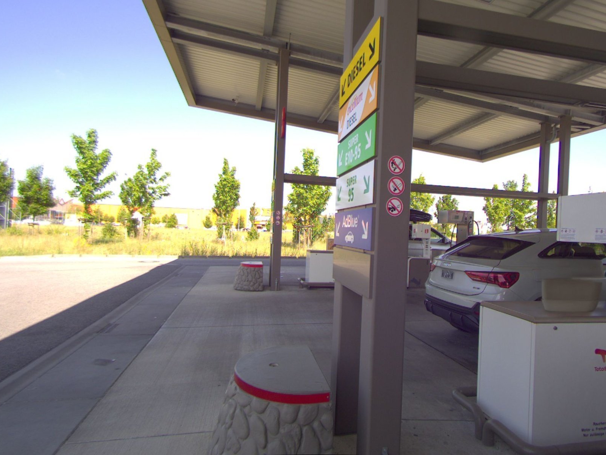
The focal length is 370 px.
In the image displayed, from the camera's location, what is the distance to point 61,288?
7966 mm

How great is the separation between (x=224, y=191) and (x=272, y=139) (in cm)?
1505

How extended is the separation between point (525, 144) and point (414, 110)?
14.0m

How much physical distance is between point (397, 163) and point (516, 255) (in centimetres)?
296

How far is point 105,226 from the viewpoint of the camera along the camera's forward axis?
2966 centimetres

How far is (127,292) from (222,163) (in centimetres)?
1752

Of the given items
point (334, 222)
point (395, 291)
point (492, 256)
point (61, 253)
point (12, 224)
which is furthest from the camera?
point (12, 224)

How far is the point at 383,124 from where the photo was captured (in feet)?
6.52

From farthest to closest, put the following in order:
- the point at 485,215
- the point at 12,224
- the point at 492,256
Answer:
the point at 12,224 > the point at 485,215 > the point at 492,256

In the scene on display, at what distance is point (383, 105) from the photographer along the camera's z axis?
200 cm

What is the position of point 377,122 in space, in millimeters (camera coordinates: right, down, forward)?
(396, -537, 1972)

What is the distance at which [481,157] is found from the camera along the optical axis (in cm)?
1604

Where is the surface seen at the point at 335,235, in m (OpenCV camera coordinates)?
(0.23, 0.05, 2.60)

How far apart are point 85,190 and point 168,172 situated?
565 cm

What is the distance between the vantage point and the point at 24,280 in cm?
909

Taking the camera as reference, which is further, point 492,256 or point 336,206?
point 492,256

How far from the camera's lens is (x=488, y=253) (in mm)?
4336

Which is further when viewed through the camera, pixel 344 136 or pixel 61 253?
pixel 61 253

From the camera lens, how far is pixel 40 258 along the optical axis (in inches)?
577

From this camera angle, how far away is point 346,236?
92.1 inches

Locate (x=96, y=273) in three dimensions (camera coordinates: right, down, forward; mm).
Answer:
(-5585, 1213, 10404)

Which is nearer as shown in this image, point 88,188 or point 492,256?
point 492,256

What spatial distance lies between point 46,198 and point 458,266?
3270 centimetres
